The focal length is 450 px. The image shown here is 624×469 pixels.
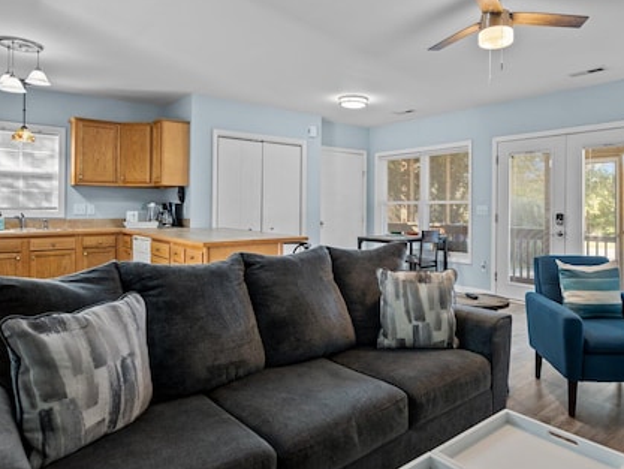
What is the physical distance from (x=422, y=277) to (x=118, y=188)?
5009 mm

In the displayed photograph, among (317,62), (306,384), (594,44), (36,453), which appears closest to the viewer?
(36,453)

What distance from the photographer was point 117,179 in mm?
5944

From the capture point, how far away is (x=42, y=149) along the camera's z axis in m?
5.76

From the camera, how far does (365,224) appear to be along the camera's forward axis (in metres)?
7.71

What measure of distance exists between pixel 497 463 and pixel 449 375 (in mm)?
609

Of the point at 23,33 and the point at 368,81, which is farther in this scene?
the point at 368,81

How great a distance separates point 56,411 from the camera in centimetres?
141

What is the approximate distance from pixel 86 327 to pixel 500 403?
1920 mm

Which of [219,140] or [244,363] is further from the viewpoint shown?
[219,140]

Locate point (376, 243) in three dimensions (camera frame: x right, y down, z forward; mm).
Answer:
(985, 124, 6610)

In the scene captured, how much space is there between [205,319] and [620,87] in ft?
15.6

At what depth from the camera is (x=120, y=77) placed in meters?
4.98

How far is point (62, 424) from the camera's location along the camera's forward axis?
1413 mm

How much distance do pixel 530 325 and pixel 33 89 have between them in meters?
5.96

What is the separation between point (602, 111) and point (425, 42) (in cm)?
241

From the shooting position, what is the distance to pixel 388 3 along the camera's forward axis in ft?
9.33

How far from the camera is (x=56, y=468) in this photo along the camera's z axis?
137cm

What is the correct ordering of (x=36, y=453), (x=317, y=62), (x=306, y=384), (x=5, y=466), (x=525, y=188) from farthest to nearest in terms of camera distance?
(x=525, y=188) > (x=317, y=62) > (x=306, y=384) > (x=36, y=453) > (x=5, y=466)

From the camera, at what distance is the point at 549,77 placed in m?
4.27

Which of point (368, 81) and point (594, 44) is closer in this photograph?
point (594, 44)

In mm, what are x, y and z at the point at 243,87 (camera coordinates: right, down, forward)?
(-779, -1720, 5239)

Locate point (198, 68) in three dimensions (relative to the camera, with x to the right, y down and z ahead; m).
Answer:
(-1.11, -1.67, 4.53)
